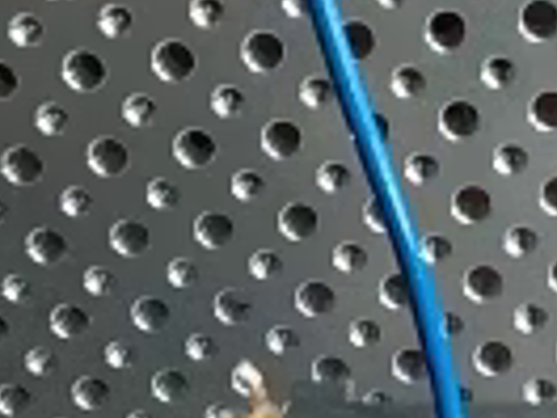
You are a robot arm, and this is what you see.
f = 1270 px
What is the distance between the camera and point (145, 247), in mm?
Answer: Its depth is about 305mm.
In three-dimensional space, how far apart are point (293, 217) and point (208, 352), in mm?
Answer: It's about 42mm.
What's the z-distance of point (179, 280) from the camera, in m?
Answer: I'd estimate 0.307m.
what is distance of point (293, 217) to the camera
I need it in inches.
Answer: That's 11.7in.
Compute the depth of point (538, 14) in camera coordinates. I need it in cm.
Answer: It's roughly 26.8cm from the lens.
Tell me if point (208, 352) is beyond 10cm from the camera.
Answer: yes
